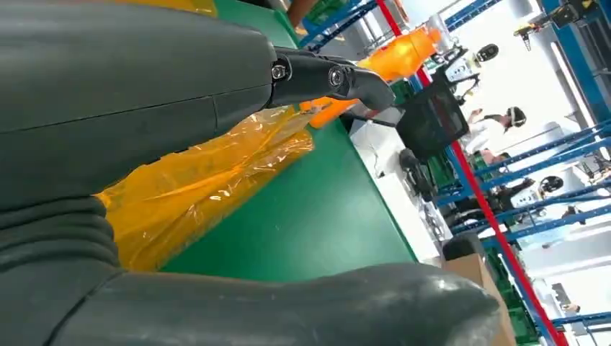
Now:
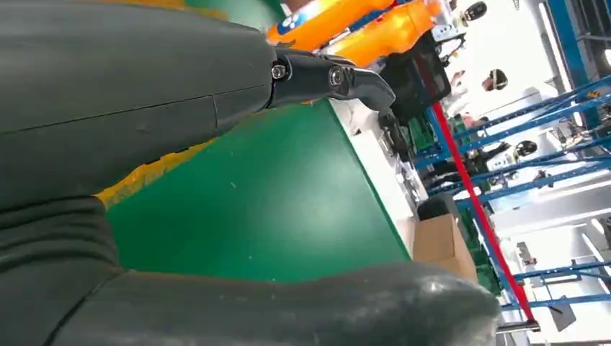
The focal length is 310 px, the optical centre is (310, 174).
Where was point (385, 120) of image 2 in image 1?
[407, 161]
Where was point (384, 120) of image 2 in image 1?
[405, 162]
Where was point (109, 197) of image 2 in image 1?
[183, 240]
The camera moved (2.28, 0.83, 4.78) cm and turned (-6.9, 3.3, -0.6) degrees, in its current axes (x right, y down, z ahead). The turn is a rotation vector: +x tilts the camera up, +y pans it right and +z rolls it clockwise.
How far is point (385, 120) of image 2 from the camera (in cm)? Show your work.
Match in image 1: (407, 161)
Lens distortion: small
Without the rotation = (407, 161) rotated by (6.9, -3.3, 0.6) degrees = (389, 125)
Parallax in y = 125 - 120 = 5 px, too small to triangulate
Estimated depth ~ 97.9 cm
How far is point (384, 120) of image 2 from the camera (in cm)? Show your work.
Match in image 1: (405, 162)
Lens distortion: small
Without the rotation = (405, 162) rotated by (6.9, -3.3, 0.6) degrees = (387, 126)
Parallax in y = 126 - 120 = 6 px, too small to triangulate
Estimated depth ~ 97.9 cm
